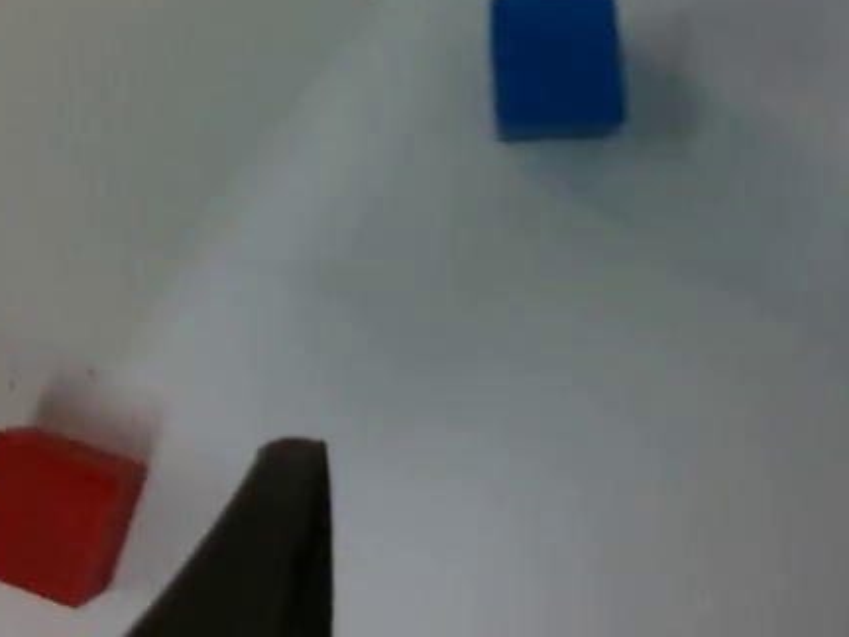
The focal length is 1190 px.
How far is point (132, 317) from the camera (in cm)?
29.0
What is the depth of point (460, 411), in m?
0.285
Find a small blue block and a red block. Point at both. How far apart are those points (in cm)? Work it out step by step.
Small blue block: at (555, 63), depth ~ 27.0 cm
Red block: at (46, 514), depth ~ 25.5 cm
Difference in the image plane ~ 14.7 cm
Depth difference = 27.0 - 25.5 = 1.5 cm
Total distance = sqrt(difference in the image plane**2 + depth difference**2) = sqrt(14.7**2 + 1.5**2) = 14.8 cm
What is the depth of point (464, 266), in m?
0.290
